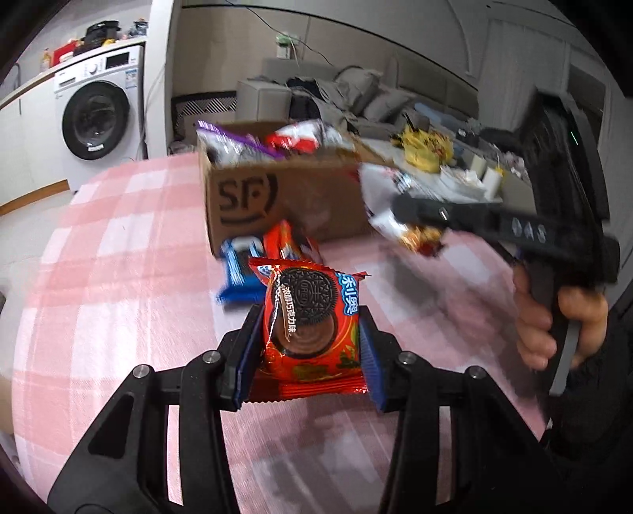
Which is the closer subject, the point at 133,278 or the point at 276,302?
the point at 276,302

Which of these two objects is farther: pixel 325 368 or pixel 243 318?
pixel 243 318

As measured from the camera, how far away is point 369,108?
2.295 meters

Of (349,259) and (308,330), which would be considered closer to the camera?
(308,330)

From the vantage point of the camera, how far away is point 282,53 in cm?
209.9

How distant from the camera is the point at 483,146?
1584 mm

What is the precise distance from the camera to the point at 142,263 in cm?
25.7

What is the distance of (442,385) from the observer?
60 mm

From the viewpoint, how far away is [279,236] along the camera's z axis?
26.3 centimetres

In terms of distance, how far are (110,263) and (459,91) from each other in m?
5.094

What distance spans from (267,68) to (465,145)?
2.135m

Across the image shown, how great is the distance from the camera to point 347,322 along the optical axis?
0.328 feet

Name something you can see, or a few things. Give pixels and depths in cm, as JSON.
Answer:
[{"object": "blue Oreo packet", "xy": [237, 269], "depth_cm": 23.6}, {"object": "cardboard box", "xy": [277, 198], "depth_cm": 25.9}, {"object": "red Oreo packet", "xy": [313, 320], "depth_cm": 9.7}]

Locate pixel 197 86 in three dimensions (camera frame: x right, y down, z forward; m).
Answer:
(-1.181, -1.719, 1.942)

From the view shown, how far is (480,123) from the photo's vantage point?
349.2 centimetres

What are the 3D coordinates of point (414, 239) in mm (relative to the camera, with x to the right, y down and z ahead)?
(79, -8, 172)

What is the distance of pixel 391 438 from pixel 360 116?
109.10 inches

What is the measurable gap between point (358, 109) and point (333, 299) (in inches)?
104.97
